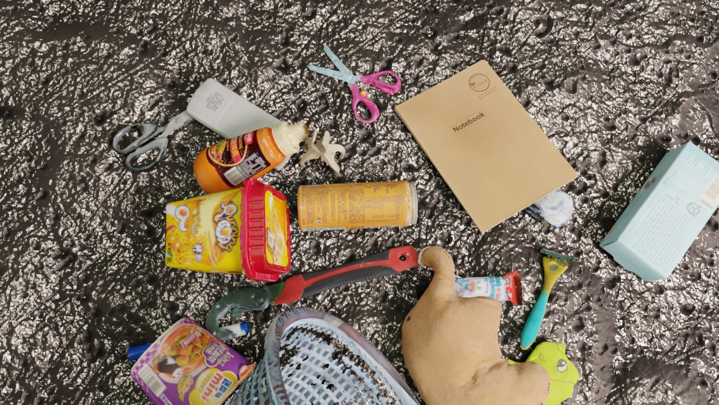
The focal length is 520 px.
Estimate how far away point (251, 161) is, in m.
0.60
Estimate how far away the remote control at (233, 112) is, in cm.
67.8
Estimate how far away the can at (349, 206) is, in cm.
64.5
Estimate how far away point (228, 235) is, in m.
0.56
